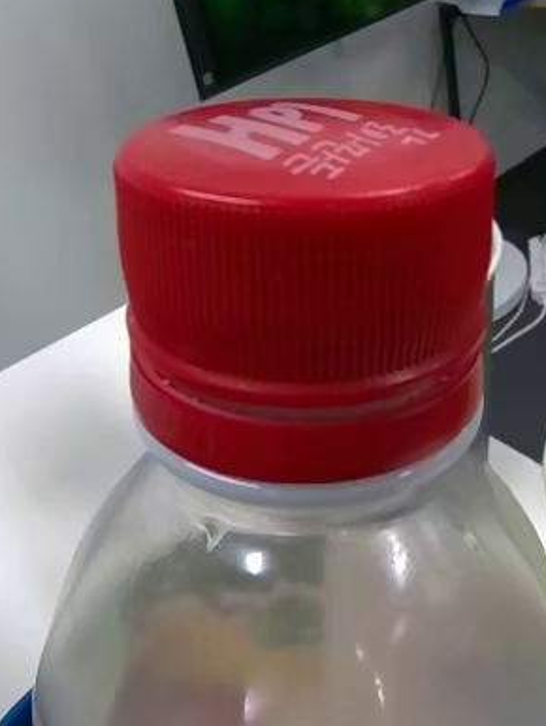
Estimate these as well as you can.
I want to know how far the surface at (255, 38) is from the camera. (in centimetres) 158.5
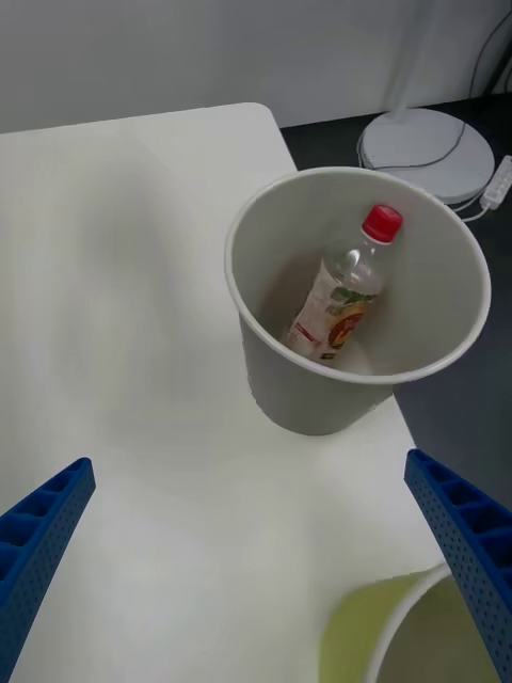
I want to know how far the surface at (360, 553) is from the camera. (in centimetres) 43.7
